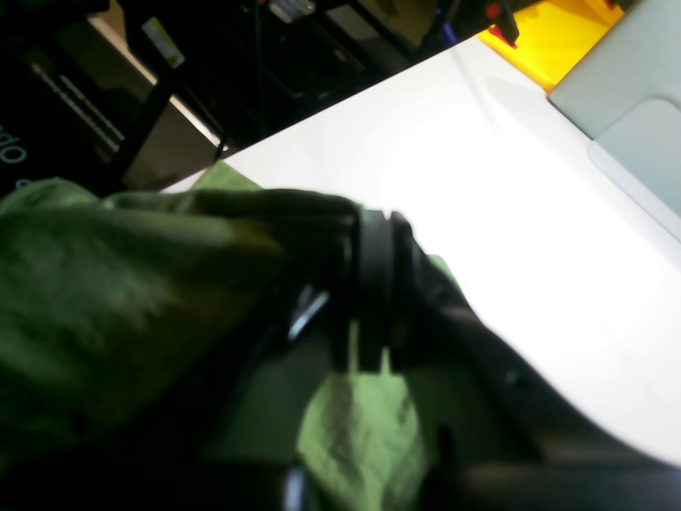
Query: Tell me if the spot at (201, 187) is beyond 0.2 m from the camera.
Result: yes
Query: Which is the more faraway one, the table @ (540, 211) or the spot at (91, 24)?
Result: spot at (91, 24)
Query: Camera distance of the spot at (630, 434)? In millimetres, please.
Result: 330
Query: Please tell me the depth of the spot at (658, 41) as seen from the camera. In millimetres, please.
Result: 495
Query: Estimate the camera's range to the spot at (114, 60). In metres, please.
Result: 0.83
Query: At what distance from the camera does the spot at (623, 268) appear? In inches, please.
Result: 18
